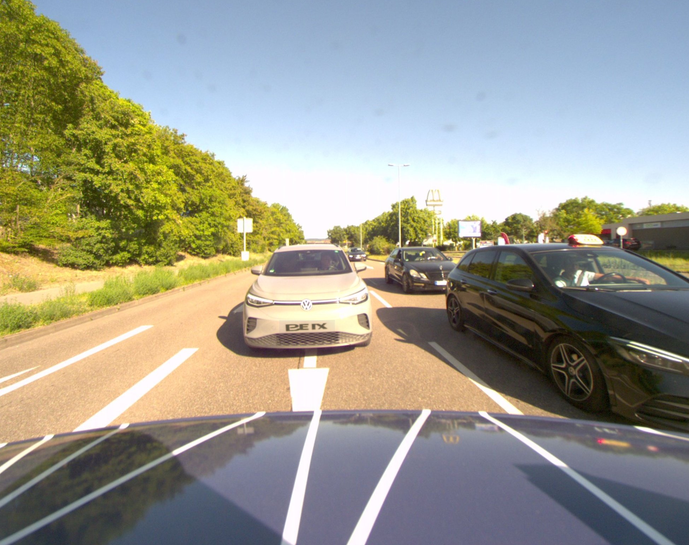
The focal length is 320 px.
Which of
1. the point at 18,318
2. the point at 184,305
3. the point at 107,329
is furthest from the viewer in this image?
the point at 184,305

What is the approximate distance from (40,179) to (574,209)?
265 feet

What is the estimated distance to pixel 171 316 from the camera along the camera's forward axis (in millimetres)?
8153

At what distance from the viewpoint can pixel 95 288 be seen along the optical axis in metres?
11.6

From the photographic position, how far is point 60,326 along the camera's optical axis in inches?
256

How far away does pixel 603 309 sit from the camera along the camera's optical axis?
3.40 meters

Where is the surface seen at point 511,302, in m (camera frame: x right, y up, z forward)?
(1.84, -0.33, 3.81)

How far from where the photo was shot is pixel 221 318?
25.8ft

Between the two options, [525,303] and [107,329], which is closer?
[525,303]

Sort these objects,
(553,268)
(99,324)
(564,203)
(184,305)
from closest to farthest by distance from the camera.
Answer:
(553,268) → (99,324) → (184,305) → (564,203)

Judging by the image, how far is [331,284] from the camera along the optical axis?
522cm

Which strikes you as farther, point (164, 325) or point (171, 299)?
point (171, 299)

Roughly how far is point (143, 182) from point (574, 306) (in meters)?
16.2

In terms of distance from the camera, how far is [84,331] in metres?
6.86

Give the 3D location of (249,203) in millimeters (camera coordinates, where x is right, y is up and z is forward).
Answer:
(-14034, 10052, 45163)

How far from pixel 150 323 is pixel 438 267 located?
8.31 meters

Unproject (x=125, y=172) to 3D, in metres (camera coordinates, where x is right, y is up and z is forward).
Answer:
(-9.31, 4.21, 12.57)

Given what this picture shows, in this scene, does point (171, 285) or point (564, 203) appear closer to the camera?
point (171, 285)

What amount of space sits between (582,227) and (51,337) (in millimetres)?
40443

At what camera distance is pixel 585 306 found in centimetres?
341

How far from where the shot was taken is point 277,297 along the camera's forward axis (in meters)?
4.54

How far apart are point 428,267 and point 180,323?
7.38 meters

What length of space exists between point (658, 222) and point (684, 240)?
3508 mm
